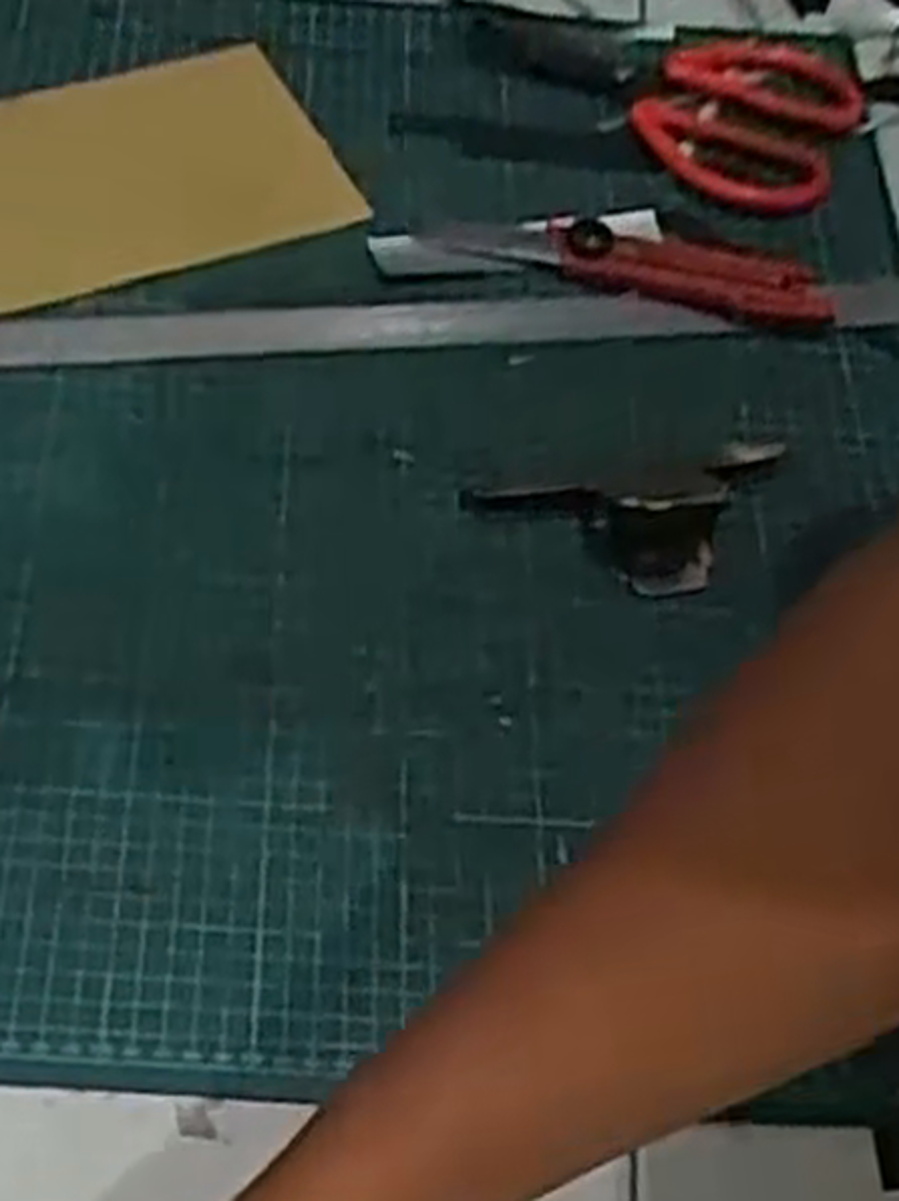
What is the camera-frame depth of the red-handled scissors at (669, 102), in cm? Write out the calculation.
Edge pixels: (392, 116), (818, 206)
Real size parallel to the image plane ≈ 22.0 cm
Size in the image = √((818 - 392)² + (206 - 116)²) = 435 px
Focal length ≈ 1570 px
Distance from the camera = focal length × real size / size in the image = 1570 × 22.0 / 435 = 79.4 cm
